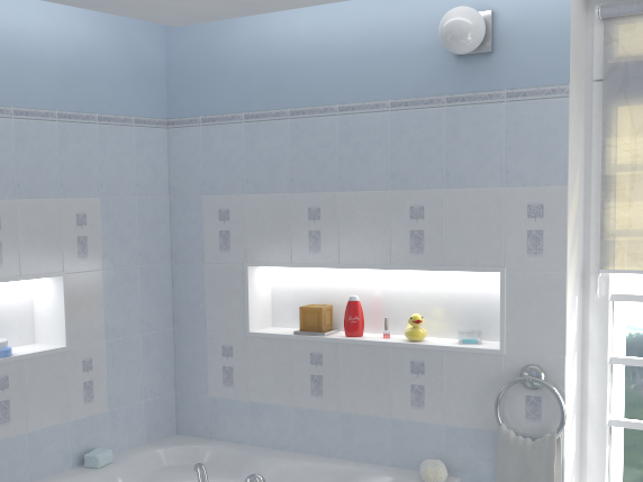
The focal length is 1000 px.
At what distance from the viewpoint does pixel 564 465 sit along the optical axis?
4020 millimetres

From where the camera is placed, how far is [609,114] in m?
4.05

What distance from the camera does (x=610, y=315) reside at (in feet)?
13.5

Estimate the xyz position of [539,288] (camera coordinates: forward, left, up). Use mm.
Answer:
(4039, -856, -190)

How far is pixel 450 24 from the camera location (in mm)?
3955

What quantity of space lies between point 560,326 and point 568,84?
36.6 inches

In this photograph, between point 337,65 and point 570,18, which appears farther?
point 337,65

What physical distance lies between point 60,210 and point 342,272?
1.33m

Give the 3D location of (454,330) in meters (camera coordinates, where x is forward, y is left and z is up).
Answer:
(4.44, -0.58, -0.40)

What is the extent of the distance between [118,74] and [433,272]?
172cm

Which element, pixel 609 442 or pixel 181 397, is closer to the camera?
pixel 609 442

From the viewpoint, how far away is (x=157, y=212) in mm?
4897

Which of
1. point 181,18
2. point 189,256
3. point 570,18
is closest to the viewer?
point 570,18

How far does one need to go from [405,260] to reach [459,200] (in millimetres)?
349

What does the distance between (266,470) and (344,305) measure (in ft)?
2.80

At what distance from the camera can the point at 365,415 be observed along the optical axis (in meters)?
4.46

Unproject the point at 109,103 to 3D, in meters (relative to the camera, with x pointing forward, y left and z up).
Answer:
(4.60, 0.98, 0.64)

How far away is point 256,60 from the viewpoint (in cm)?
467

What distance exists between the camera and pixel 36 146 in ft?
13.8

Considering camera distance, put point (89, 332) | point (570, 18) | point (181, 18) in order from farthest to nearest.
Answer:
1. point (89, 332)
2. point (181, 18)
3. point (570, 18)

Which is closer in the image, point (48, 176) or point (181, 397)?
point (48, 176)

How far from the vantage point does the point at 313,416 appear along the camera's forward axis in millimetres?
4604

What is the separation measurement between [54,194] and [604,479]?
8.53 ft
